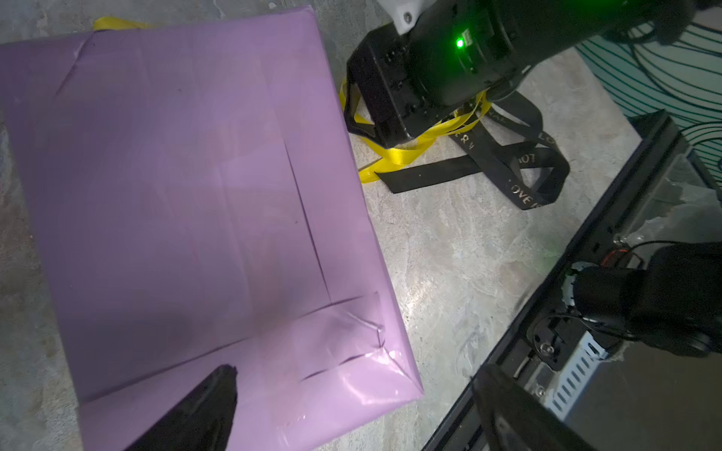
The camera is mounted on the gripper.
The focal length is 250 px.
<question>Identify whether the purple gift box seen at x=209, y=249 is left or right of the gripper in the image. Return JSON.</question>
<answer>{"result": "left"}</answer>
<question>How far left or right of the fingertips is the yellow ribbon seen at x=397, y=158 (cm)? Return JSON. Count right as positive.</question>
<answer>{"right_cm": 5}</answer>
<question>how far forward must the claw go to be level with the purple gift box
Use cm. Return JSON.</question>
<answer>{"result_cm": 5}</answer>
